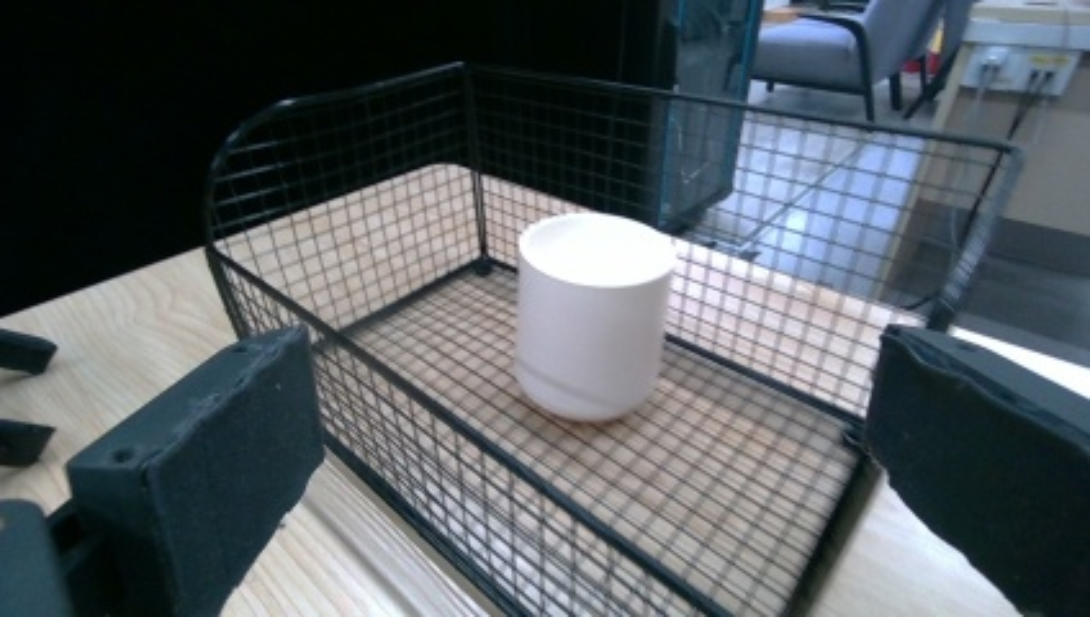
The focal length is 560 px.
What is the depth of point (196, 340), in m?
0.401
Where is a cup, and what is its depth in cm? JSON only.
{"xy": [592, 314], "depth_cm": 26.4}
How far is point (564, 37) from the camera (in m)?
1.287
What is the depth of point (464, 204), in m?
0.586
